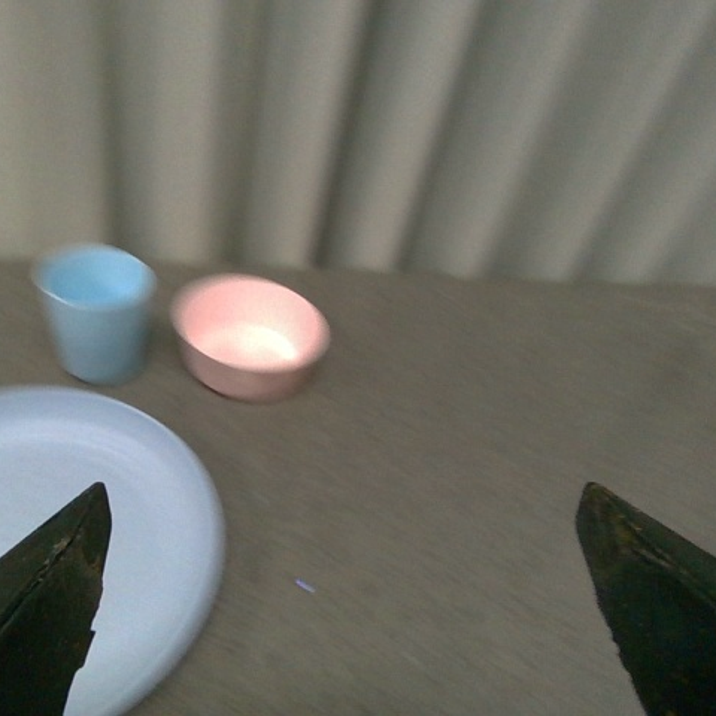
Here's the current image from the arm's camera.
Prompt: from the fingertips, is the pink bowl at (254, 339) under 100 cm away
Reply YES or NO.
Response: YES

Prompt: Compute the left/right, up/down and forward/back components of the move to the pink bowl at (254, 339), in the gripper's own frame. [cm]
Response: left by 3.4 cm, then down by 17.4 cm, then forward by 39.1 cm

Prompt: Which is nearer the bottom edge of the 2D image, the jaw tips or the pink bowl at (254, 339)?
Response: the jaw tips

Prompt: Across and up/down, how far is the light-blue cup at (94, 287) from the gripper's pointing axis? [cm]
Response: left by 15.5 cm, then down by 10.8 cm

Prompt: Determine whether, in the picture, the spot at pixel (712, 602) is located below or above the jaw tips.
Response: below

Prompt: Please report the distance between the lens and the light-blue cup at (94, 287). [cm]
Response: around 46.0 cm

